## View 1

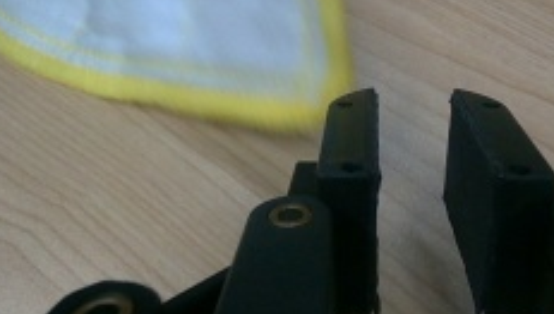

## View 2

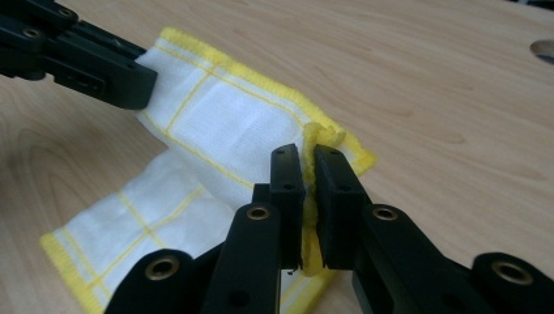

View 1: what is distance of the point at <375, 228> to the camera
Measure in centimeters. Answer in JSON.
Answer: {"result_cm": 7.8}
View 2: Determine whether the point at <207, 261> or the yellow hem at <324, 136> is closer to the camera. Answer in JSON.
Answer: {"result": "point at <207, 261>"}
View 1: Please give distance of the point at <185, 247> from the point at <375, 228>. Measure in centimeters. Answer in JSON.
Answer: {"result_cm": 6.8}
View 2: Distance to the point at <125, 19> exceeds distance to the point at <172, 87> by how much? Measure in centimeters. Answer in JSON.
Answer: {"result_cm": 23.3}
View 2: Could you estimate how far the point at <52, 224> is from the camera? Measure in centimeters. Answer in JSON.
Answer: {"result_cm": 18.3}
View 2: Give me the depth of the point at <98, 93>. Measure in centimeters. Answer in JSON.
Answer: {"result_cm": 13.3}
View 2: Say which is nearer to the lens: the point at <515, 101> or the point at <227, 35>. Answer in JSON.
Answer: {"result": "point at <515, 101>"}
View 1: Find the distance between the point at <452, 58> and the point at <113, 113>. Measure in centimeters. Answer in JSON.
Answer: {"result_cm": 9.9}
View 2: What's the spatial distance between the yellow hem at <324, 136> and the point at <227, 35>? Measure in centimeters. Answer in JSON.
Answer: {"result_cm": 26.8}
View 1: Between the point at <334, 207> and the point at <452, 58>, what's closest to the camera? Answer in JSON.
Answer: {"result": "point at <334, 207>"}
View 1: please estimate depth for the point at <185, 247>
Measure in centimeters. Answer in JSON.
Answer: {"result_cm": 13.5}
